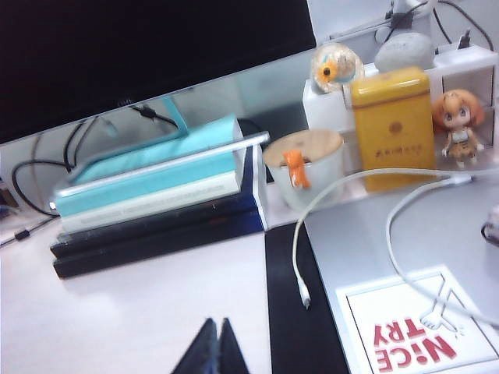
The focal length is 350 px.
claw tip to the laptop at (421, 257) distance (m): 0.27
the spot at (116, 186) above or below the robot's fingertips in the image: above
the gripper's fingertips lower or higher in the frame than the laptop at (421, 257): lower
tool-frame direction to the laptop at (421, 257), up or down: down
